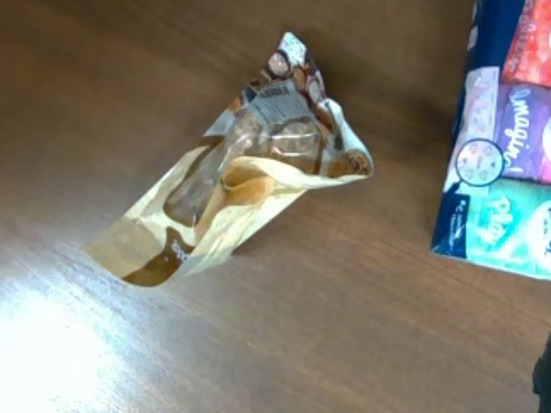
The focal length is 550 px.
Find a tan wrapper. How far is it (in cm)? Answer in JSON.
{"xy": [281, 150], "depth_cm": 36.2}
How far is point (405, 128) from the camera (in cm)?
38.7
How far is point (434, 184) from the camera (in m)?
0.378
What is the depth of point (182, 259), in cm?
37.6
